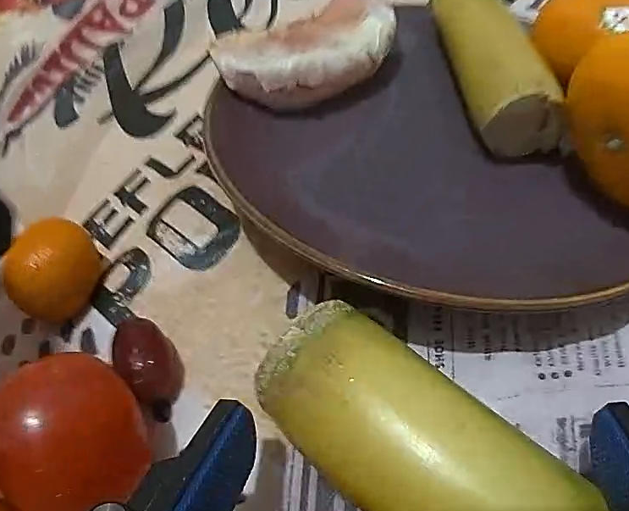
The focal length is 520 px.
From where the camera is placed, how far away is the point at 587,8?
165 millimetres

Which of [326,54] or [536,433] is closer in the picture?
[536,433]

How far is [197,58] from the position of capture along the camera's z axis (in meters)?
0.261

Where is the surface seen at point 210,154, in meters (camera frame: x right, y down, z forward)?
(-0.034, -0.032, 0.166)

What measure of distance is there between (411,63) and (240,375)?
15.5 cm

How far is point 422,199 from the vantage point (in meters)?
0.174

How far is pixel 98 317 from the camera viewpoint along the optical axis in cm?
17.2

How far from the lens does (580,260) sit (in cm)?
14.3

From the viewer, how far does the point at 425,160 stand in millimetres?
187

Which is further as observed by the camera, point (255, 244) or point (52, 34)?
point (52, 34)

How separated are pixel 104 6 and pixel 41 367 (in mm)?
278

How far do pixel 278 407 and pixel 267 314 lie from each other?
4.8 centimetres

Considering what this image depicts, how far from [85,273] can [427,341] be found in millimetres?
116

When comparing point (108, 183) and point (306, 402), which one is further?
point (108, 183)

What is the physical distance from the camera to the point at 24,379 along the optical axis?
0.118 metres

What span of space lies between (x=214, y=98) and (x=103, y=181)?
0.067 meters

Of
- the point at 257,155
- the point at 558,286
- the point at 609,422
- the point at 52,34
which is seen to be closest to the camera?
the point at 609,422

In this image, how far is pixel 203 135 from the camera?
0.174 m

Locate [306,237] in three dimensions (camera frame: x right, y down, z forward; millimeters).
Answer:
(-2, -5, 146)

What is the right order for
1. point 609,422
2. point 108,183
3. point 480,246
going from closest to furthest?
point 609,422 → point 480,246 → point 108,183

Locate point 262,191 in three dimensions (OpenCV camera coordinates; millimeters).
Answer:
(-16, -19, 159)

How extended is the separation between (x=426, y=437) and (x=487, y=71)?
13.2 centimetres

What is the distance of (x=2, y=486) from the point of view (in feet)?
0.350
